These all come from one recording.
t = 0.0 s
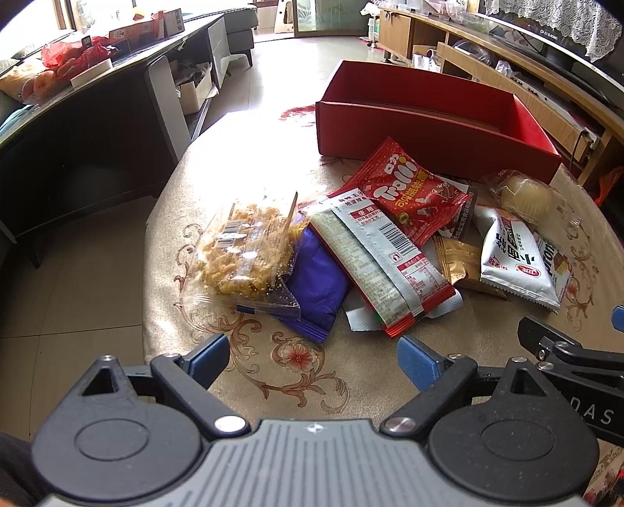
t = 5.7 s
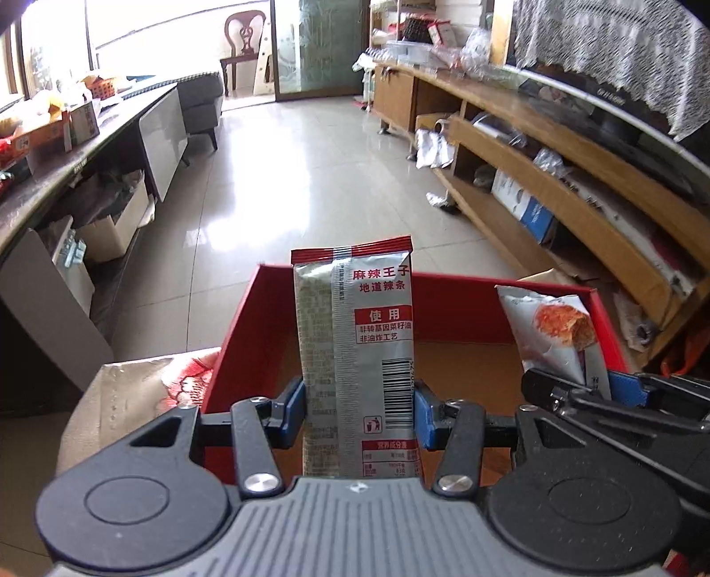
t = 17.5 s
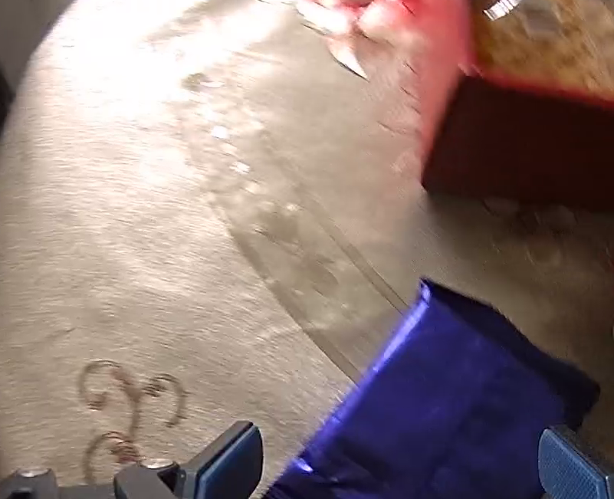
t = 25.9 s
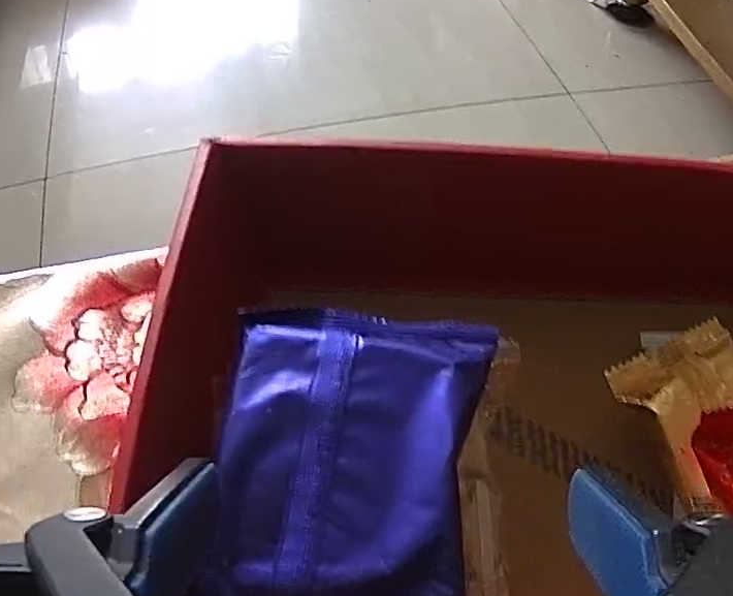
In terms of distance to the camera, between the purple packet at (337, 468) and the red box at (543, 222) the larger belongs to the red box.
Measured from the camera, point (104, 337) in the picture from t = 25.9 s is 11.5 in away.
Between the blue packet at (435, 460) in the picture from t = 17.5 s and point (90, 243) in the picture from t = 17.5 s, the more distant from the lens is point (90, 243) in the picture from t = 17.5 s.
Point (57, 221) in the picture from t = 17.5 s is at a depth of 8.3 in.
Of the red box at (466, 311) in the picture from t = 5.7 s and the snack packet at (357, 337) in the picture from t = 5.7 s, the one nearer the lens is the snack packet.
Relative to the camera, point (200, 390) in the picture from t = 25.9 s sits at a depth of 9.3 in.
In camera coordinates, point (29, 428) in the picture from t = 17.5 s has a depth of 7.0 in.
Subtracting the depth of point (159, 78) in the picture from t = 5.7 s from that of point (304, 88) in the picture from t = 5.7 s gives 38.1 in.
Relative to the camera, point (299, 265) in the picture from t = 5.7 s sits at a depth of 6.0 in.
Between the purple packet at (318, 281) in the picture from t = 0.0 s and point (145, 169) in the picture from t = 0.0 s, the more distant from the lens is point (145, 169) in the picture from t = 0.0 s.
